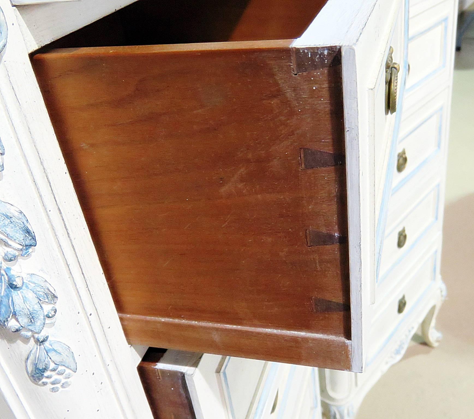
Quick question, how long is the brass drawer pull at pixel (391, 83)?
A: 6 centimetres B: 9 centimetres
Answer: A
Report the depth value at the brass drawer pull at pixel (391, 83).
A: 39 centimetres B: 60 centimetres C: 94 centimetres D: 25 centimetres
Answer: B
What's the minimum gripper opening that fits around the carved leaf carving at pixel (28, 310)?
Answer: 2 centimetres
